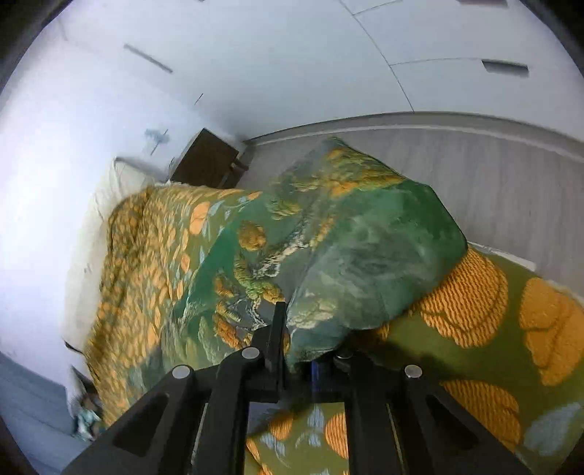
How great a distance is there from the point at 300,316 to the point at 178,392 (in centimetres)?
5.3

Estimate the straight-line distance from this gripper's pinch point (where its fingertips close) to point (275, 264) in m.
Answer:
0.04

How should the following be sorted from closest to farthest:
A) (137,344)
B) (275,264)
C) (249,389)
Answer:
(249,389) < (275,264) < (137,344)

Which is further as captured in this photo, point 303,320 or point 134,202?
point 134,202

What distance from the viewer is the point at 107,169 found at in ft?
3.47

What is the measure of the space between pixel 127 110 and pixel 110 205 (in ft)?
2.35

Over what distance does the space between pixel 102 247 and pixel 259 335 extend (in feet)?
5.48

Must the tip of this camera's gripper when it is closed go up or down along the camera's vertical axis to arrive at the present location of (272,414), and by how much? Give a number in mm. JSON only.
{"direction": "down", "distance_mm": 61}

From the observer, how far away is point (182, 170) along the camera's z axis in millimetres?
1162

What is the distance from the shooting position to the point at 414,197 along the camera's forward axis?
80mm

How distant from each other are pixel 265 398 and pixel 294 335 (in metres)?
0.03

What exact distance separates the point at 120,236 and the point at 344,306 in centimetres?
142.4

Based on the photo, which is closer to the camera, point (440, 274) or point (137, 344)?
point (440, 274)

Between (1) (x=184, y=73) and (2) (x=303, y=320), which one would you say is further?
(1) (x=184, y=73)

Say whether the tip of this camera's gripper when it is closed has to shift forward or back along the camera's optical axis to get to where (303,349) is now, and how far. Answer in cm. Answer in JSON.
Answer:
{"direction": "back", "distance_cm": 5.1}

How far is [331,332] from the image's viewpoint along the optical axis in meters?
0.08

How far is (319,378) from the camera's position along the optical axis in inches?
2.78

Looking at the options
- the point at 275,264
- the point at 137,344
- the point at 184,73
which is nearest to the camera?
the point at 275,264

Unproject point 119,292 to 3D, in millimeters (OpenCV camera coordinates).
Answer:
(-956, 225, 970)

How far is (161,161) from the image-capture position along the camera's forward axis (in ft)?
4.36

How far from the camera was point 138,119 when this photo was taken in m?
1.12

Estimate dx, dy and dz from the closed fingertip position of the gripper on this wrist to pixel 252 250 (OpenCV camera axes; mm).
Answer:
(-32, -38, 47)

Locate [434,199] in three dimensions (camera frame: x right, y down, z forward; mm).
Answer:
(62, -23, 81)

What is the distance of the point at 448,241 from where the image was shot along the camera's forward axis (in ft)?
0.25

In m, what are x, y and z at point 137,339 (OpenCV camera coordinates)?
(-0.417, 0.236, 0.470)

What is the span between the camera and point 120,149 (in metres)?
1.12

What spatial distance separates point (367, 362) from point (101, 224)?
5.619 ft
